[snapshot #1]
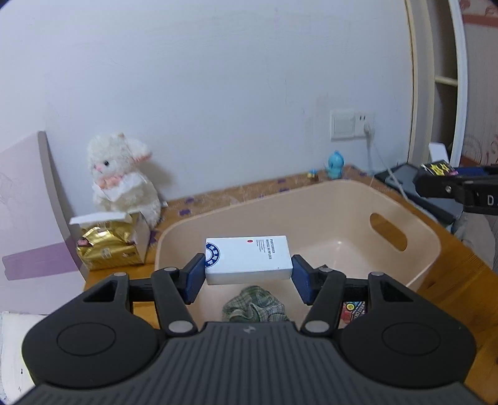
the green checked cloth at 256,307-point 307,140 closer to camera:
the green checked cloth at 256,307
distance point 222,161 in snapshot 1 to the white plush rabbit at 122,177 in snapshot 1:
26 centimetres
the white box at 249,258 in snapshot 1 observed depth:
14 centimetres
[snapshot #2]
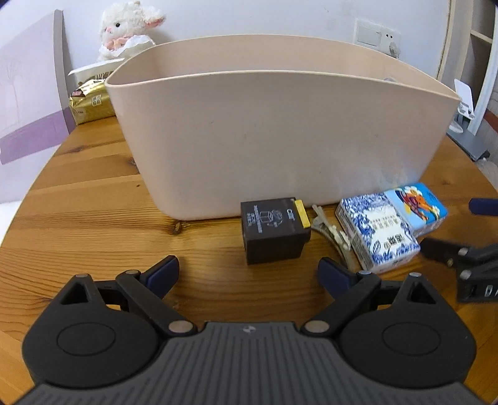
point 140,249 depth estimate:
17 centimetres
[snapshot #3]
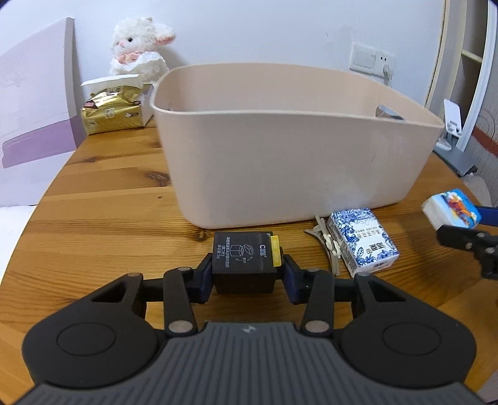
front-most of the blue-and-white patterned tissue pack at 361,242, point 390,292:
point 390,292
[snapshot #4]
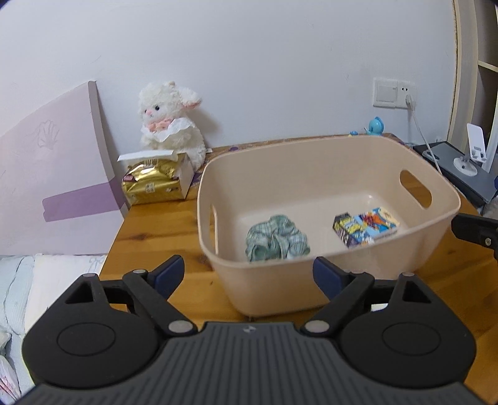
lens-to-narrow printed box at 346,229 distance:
31 centimetres
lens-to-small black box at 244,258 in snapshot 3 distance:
13 centimetres
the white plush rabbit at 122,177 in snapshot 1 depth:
43 centimetres
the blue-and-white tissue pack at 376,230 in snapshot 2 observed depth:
15 centimetres
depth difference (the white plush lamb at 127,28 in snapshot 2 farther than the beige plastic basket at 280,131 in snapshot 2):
20 centimetres
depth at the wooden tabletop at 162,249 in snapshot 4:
36 centimetres
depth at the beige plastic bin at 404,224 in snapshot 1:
25 centimetres
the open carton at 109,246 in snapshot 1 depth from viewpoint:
37 centimetres
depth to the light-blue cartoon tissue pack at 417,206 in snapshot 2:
17 centimetres
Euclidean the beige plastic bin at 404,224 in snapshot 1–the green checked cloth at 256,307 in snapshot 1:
22 centimetres
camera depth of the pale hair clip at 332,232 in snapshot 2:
16 centimetres
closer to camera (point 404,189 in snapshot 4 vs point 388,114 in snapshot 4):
point 404,189 in snapshot 4
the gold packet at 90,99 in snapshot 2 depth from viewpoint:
32 centimetres
